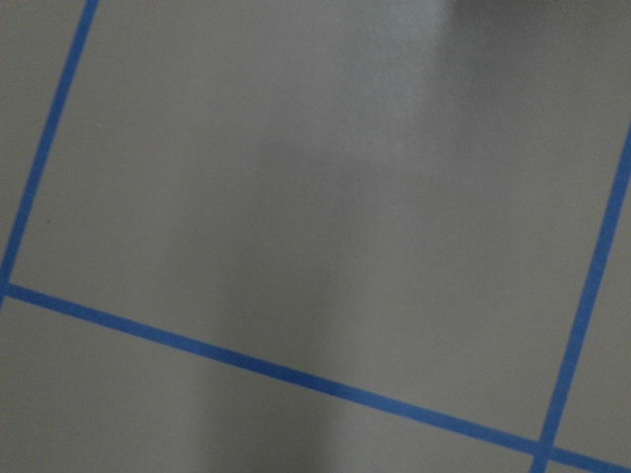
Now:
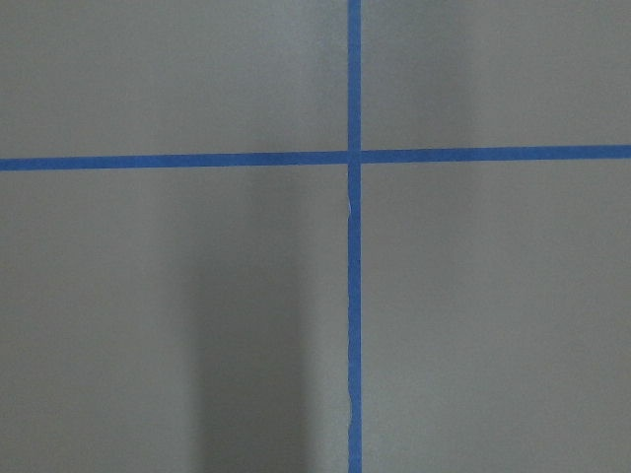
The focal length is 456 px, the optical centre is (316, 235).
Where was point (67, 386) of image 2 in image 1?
out of view
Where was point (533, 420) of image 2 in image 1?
out of view
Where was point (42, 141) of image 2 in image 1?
[204, 323]
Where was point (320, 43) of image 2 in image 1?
[544, 317]
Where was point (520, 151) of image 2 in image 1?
out of view
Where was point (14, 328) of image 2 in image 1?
out of view
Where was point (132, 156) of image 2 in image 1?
[301, 372]
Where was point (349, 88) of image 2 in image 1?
[562, 376]
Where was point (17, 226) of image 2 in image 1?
[149, 406]
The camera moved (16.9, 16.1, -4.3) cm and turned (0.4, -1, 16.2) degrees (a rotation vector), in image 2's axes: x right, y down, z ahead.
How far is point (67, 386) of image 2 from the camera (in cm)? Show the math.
Same point in image 1: out of view, so can't triangulate
Depth ~ 36.4 cm
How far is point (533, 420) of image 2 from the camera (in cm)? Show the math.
Same point in image 1: out of view, so can't triangulate
Depth ~ 33.5 cm
